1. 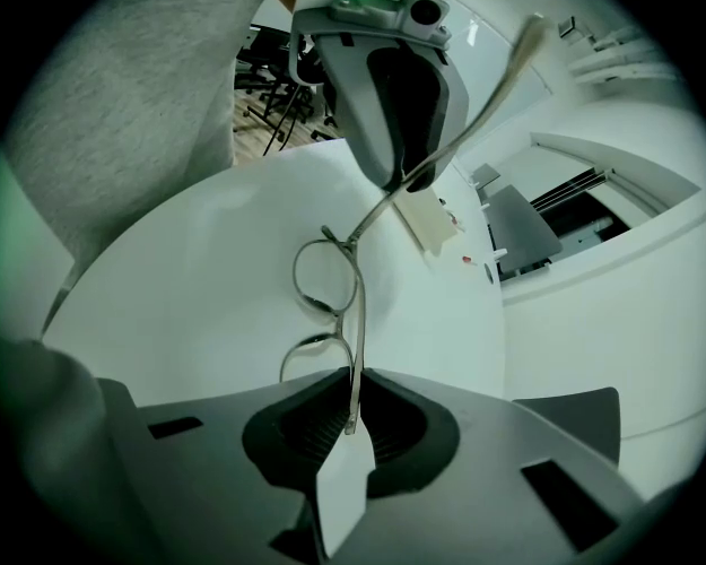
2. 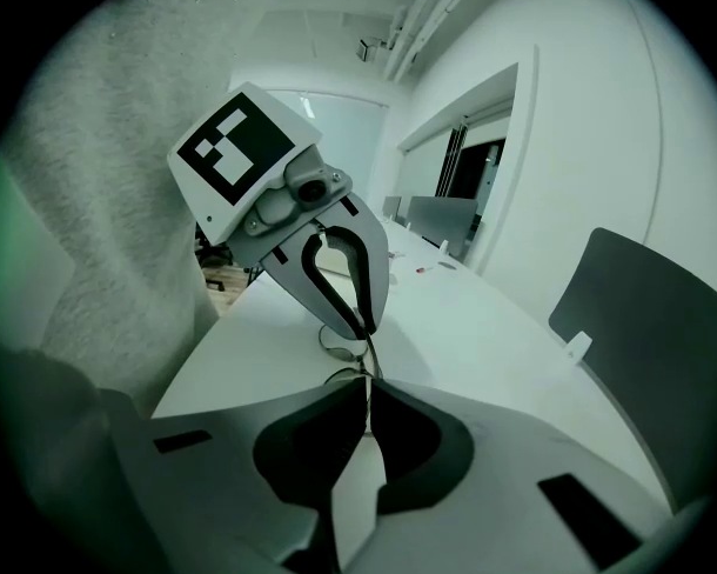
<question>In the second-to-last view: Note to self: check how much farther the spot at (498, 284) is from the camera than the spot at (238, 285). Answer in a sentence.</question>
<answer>The gap is 39.9 cm.</answer>
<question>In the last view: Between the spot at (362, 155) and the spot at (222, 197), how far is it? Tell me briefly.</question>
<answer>Around 282.3 cm.</answer>
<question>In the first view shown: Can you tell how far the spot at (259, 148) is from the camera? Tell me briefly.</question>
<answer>Approximately 107.0 cm.</answer>
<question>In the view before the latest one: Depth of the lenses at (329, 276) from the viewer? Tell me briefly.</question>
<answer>Estimated at 14.0 cm.</answer>
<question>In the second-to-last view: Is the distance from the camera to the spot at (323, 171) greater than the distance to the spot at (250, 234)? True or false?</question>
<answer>true</answer>
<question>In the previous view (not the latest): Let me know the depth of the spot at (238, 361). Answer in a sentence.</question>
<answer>The depth is 8.6 cm.</answer>
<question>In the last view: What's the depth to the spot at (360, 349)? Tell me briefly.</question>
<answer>Around 18.1 cm.</answer>
